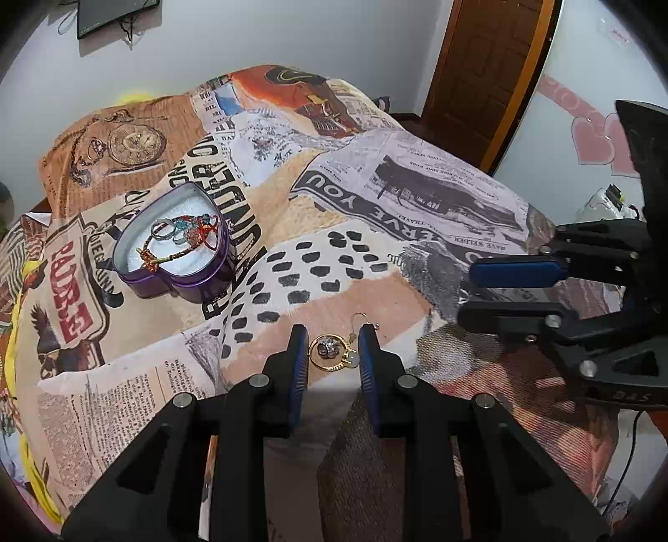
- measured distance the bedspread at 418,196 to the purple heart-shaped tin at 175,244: 21.9 centimetres.
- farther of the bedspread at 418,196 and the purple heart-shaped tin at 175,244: The bedspread.
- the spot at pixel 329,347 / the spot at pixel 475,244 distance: 14.7 centimetres.
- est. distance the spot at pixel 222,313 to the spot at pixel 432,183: 24.2 centimetres.
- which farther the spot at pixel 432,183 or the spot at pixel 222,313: The spot at pixel 432,183.
